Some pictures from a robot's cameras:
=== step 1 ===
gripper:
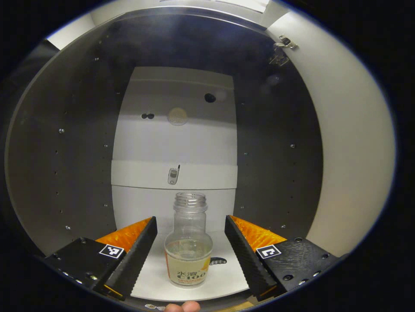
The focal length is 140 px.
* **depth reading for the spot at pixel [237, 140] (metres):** 0.41
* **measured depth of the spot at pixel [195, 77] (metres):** 0.41
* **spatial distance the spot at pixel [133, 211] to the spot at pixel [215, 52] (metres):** 0.58
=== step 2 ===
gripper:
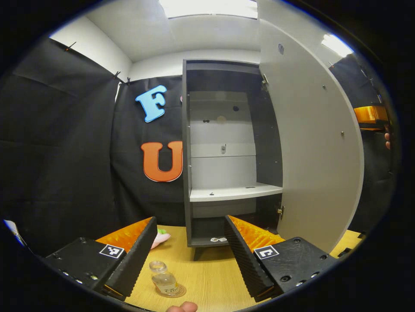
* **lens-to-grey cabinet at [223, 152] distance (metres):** 0.75
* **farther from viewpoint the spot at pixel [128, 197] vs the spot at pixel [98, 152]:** spot at pixel [128, 197]
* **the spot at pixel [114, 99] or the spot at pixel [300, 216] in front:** spot at pixel [300, 216]
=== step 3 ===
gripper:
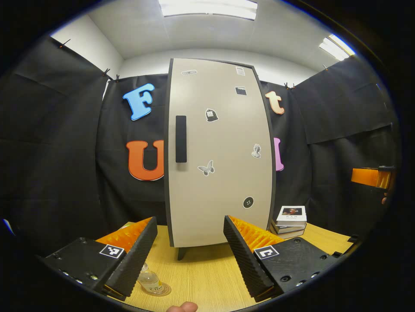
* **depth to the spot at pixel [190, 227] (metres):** 0.40
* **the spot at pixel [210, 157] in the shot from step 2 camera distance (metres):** 0.74
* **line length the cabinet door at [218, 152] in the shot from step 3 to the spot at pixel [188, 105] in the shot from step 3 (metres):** 0.21
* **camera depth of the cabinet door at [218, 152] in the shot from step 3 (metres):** 0.44
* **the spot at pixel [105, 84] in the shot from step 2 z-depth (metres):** 0.75
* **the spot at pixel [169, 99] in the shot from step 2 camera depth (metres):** 1.02
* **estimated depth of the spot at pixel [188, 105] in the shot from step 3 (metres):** 0.44
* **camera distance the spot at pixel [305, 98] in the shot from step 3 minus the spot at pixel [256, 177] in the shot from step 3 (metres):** 0.61
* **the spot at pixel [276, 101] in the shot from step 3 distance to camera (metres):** 1.17
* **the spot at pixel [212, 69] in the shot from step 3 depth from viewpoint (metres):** 0.49
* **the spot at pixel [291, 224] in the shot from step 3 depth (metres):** 0.52
